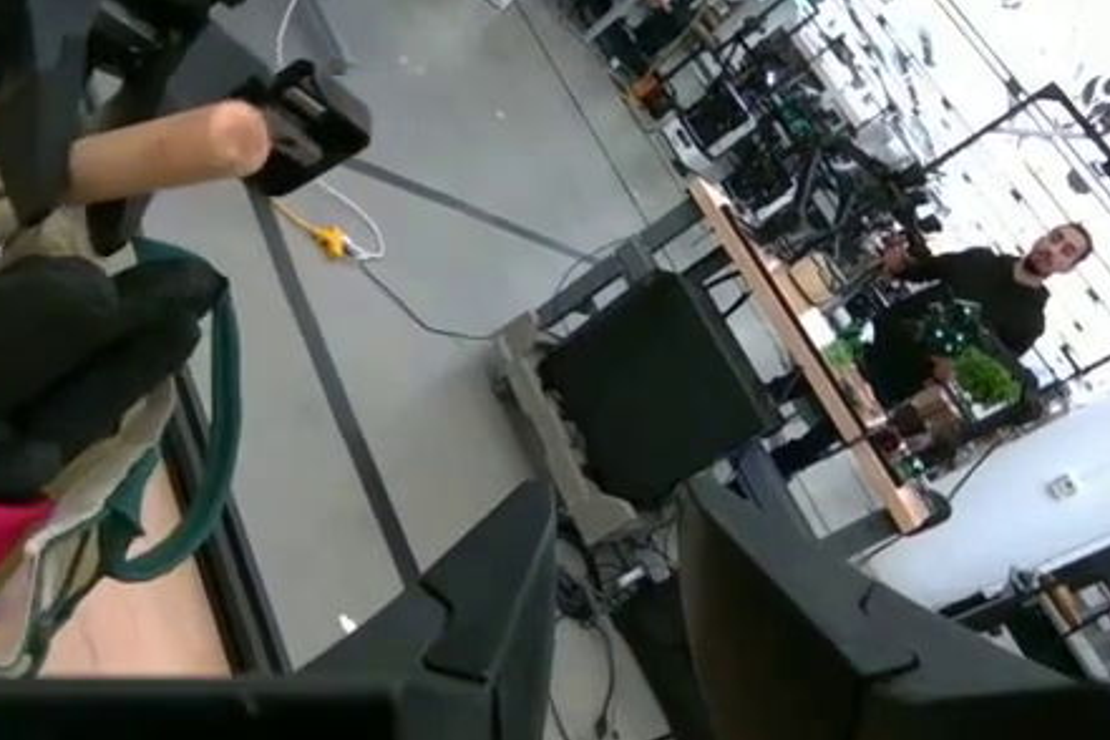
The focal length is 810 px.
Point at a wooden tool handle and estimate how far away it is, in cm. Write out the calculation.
Location: (202, 144)
Opposite edges: (158, 119), (171, 188)
Apparent span = sqrt((171 - 158)^2 + (188 - 119)^2) = 70 px
Actual span: about 1.6 cm
Distance from the camera = focal length * actual span / apparent span = 810 * 1.6 / 70 = 18.5 cm
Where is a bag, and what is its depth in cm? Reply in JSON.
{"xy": [71, 555], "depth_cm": 22.6}
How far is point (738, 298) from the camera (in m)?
3.191
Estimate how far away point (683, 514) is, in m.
0.100
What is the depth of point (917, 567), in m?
3.675
